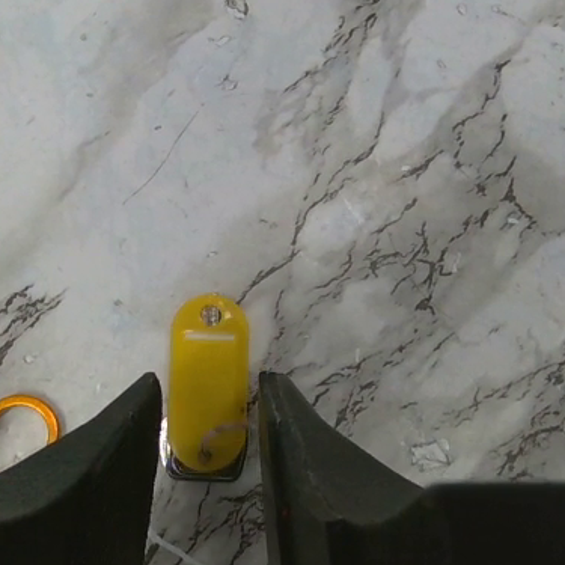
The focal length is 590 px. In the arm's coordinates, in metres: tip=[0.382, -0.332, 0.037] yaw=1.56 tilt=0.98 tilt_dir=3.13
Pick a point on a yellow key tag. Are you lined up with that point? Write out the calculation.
Yellow key tag: pixel (211, 330)
Where the gripper would land if lowered vertically: (212, 385)
Error right in the image ≈ 0.000 m
Error up in the image ≈ 0.015 m
Image right, in the arm's axes = (cos(yaw), sin(yaw)) = (cos(1.56), sin(1.56)) = (0.011, 1.000)
Image up, in the arm's axes = (-sin(yaw), cos(yaw)) = (-1.000, 0.011)
Move = error right × image right + error up × image up = 0.000 × (0.011, 1.000) + 0.015 × (-1.000, 0.011) = (-0.015, 0.000) m
New position = tip + move = (0.382, -0.332) + (-0.015, 0.000) = (0.367, -0.332) m
Length of the move = √((-0.015)² + 0.000²) = 0.015 m
Lined up (within 0.02 m)? 0.015 < 0.02, so yes
